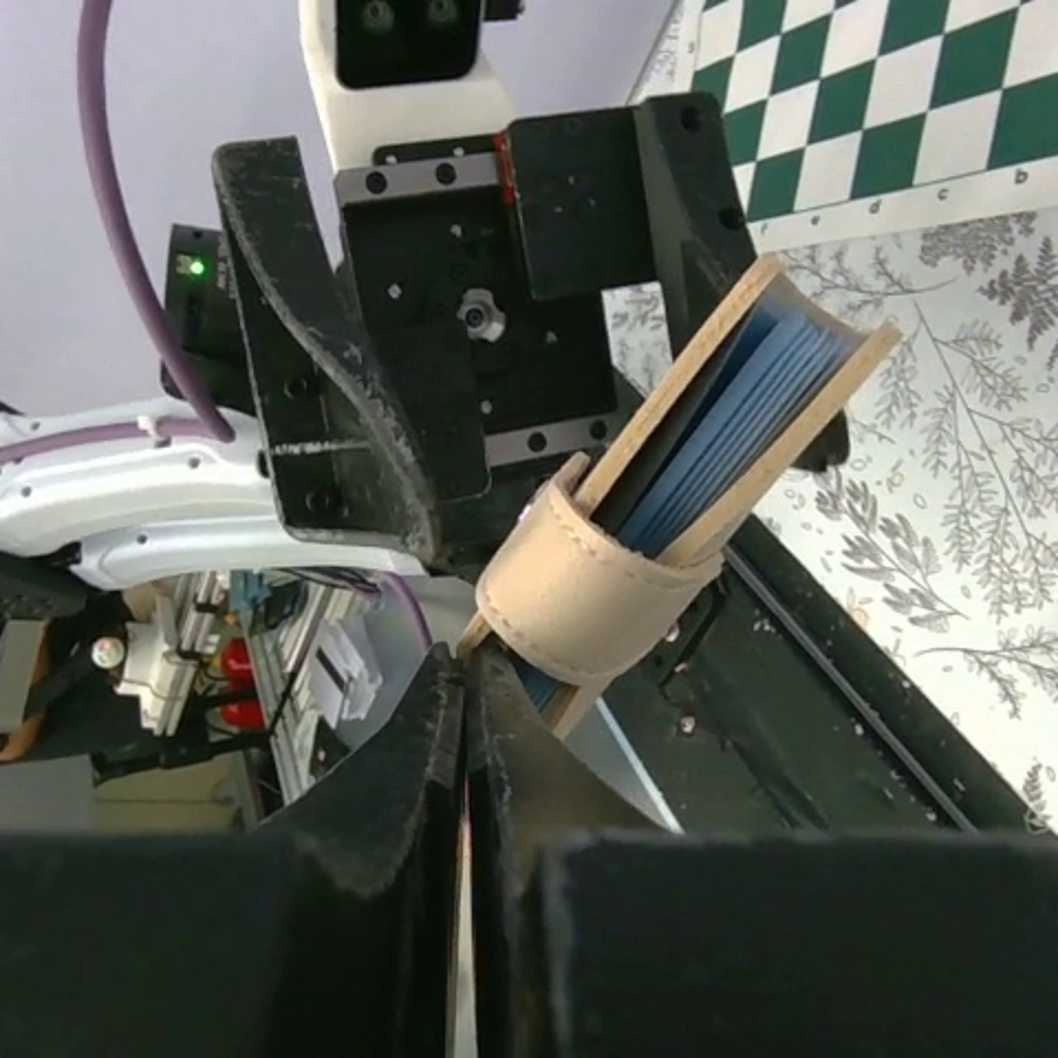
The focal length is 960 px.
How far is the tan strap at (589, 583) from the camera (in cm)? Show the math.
Physical span ≈ 2.7 cm
Opposite edges: (516, 528), (662, 638)
Apparent span = √((662 - 516)² + (638 - 528)²) = 183 px
Depth = focal length · physical span / apparent span = 960 · 2.7 / 183 = 14.2 cm
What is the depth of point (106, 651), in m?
1.439
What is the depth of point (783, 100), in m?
0.533
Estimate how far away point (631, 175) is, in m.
0.272
